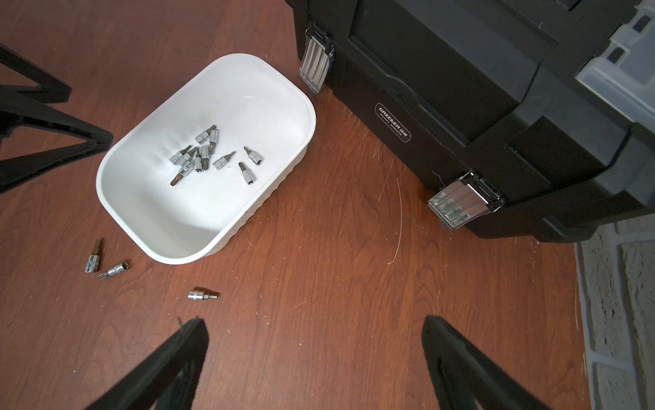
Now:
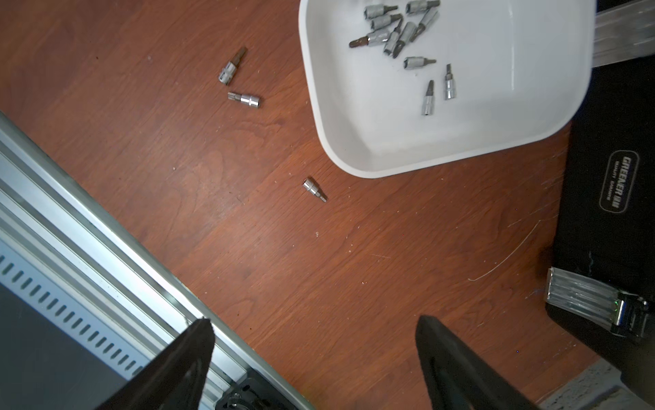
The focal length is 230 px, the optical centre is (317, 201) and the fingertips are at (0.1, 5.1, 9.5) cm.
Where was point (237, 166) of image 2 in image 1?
[129, 326]
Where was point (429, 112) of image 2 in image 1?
[252, 178]
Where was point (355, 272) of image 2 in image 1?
[286, 338]
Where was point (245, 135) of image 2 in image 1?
[126, 296]
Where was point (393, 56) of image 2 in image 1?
[205, 169]
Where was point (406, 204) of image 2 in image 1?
[286, 247]
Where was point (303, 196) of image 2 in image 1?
[198, 308]
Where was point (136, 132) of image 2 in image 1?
[32, 363]
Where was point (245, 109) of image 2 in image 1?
[118, 277]
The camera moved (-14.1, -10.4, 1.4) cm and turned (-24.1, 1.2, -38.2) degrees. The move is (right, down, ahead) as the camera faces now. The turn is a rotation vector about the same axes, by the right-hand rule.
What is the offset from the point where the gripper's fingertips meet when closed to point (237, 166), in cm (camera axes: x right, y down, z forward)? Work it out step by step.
Same point in image 1: (129, 326)
Lens distortion: small
Corrected for the turn = (129, 326) rotated by (24.1, -1.2, 38.2) degrees = (118, 88)
Disparity in x = 118 − 237 = -119 px
Pixels from centre = 118 − 317 = -199 px
Depth = (focal length × move right − pixels from centre × move ahead) ÷ disparity = (230 × (-14.1) − (-199) × 1.4) ÷ (-119) = (-3243 − (-278.6)) ÷ (-119) = -2964.4 ÷ (-119) = 24.9 cm
Right of the camera ≈ -8.6 cm
Down from the camera ≈ -3.6 cm
From the fingertips = (right, down, depth) − fingertips = (-8.6, -3.6, 24.9) − (0.1, 5.1, 9.5) = (-8.7, -8.7, 15.4) cm
Would the fingertips close on that exact spot? no
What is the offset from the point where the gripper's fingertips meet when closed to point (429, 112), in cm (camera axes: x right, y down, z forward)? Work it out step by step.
Same point in image 1: (252, 178)
Lens distortion: small
Corrected for the turn = (252, 178) rotated by (24.1, -1.2, 38.2) degrees = (304, 29)
Disparity in x = 304 − 429 = -125 px
Pixels from centre = 304 − 317 = -13 px
Depth = (focal length × move right − pixels from centre × move ahead) ÷ disparity = (230 × (-14.1) − (-13) × 1.4) ÷ (-125) = (-3243 − (-18.2)) ÷ (-125) = -3224.8 ÷ (-125) = 25.8 cm
Right of the camera ≈ 12.7 cm
Down from the camera ≈ -9.4 cm
From the fingertips = (right, down, depth) − fingertips = (12.7, -9.4, 25.8) − (0.1, 5.1, 9.5) = (12.6, -14.5, 16.3) cm
Would the fingertips close on that exact spot? no
